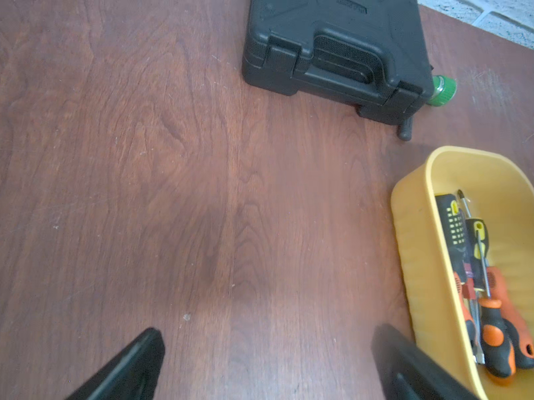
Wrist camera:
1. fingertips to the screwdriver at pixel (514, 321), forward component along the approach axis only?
10.3 centimeters
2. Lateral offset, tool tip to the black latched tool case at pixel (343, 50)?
right by 8.4 centimeters
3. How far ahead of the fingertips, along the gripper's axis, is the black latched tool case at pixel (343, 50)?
24.5 centimeters
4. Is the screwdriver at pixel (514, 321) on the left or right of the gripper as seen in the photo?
right
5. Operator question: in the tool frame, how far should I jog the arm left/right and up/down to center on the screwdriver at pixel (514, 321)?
right by 26.9 centimeters, down by 13.0 centimeters
